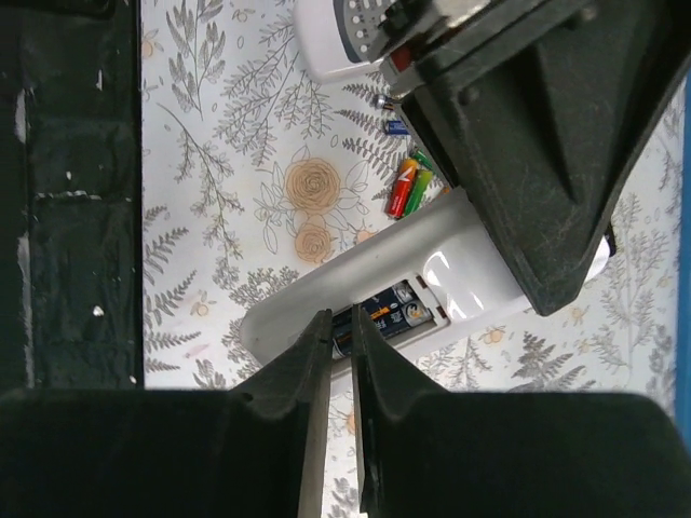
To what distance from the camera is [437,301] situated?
0.139 m

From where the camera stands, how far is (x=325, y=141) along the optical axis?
0.991ft

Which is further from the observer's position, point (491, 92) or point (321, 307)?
point (321, 307)

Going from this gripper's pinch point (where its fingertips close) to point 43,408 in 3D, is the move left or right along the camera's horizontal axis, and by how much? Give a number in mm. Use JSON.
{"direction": "left", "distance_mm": 23}

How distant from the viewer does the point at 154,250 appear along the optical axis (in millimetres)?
283

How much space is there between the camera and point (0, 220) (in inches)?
10.22

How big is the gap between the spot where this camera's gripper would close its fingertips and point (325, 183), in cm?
17.4

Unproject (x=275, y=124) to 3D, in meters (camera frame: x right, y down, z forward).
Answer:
(-0.048, -0.096, 0.293)

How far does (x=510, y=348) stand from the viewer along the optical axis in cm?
35.3

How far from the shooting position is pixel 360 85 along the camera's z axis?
0.996ft

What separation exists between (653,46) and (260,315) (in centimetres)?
13.8

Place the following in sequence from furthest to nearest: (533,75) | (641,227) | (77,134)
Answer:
1. (641,227)
2. (77,134)
3. (533,75)

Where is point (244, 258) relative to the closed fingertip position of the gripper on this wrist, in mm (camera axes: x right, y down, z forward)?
(-69, -23, 148)

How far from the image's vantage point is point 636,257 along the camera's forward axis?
37.5cm

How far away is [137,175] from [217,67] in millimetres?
89

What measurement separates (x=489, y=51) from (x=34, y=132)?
0.288 meters

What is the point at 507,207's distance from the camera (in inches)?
4.49

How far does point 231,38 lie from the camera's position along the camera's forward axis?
28.1 centimetres

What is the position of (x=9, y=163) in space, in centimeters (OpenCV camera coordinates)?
(-20.8, -6.2, 25.8)

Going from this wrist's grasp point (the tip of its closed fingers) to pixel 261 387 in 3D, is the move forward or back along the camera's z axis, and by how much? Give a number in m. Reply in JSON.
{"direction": "back", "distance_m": 0.068}

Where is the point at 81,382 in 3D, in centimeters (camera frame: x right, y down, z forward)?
(-17.8, 8.0, 28.2)

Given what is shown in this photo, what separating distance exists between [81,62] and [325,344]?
265 millimetres

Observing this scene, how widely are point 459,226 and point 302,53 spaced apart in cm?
21.1

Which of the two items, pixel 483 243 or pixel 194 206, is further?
pixel 194 206

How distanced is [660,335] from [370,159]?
0.318 meters

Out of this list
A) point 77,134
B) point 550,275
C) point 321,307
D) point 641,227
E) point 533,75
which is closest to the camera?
point 533,75

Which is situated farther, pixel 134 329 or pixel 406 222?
pixel 134 329
